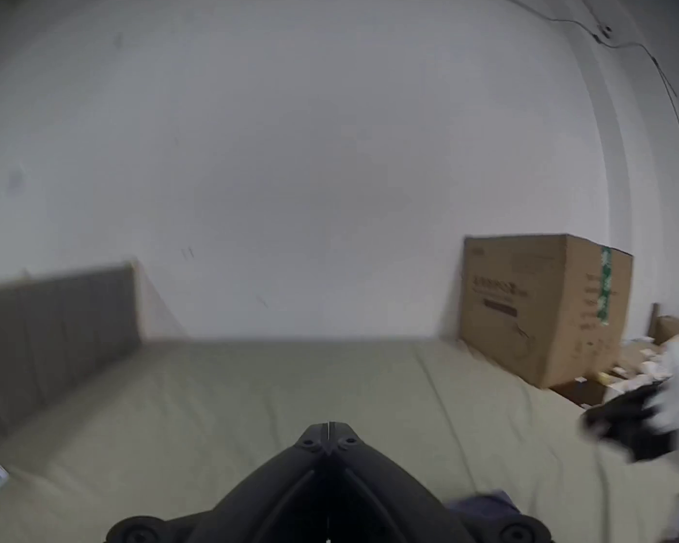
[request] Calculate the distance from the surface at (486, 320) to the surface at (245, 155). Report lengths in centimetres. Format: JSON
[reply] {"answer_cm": 122.5}
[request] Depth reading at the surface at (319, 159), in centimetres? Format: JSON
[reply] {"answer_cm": 111.7}
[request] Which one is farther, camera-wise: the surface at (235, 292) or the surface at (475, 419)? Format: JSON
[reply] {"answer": "surface at (235, 292)"}
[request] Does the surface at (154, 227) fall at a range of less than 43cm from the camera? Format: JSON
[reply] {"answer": false}
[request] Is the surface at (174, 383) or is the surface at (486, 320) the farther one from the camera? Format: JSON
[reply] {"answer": "surface at (486, 320)"}
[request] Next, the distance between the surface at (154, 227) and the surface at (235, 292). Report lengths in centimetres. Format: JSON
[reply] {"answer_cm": 48.8}
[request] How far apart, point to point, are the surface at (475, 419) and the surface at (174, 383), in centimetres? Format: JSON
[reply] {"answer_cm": 76.2}
